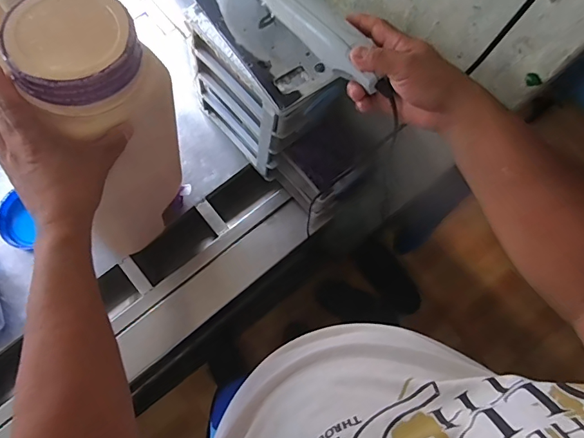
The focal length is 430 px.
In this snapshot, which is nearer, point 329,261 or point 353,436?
point 353,436

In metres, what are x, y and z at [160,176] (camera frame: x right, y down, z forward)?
(-0.207, -0.065, 0.655)

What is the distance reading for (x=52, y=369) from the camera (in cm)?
30.7

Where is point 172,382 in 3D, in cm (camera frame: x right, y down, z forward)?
(-37.3, 50.8, 128.5)

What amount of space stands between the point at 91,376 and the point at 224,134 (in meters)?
0.613

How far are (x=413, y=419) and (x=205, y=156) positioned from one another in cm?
65.4

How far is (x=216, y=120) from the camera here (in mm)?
851

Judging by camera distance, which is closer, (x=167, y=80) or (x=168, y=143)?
(x=167, y=80)

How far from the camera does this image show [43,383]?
30.0 centimetres

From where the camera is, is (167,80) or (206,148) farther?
(206,148)

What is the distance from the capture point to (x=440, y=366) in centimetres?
37.2

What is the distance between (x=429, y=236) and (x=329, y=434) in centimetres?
117.4

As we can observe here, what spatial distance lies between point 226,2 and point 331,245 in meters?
0.937

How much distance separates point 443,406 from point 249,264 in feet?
2.460

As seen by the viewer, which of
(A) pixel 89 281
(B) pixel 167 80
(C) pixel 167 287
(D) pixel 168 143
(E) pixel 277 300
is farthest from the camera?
(E) pixel 277 300

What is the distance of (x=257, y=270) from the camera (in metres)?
1.038

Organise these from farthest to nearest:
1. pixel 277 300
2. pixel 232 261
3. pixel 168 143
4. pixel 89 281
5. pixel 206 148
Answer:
pixel 277 300, pixel 232 261, pixel 206 148, pixel 168 143, pixel 89 281

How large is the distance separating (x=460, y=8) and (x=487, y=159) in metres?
0.168

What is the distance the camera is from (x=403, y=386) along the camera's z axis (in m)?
0.338

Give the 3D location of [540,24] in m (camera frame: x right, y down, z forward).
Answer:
(0.219, -0.173, 0.418)

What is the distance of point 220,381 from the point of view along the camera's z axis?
1323 mm

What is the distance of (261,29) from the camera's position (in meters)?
0.624

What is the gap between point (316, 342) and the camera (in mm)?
437
